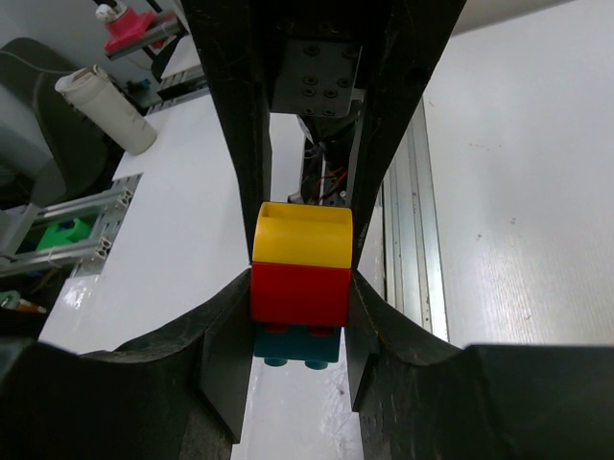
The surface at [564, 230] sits 399 millimetres from the camera.
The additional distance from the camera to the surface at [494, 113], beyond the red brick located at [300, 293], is 403 millimetres.
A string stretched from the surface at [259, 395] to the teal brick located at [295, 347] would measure 341 millimetres.
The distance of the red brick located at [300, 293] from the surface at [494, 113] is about 510 millimetres.
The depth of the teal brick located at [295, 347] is 130 millimetres.
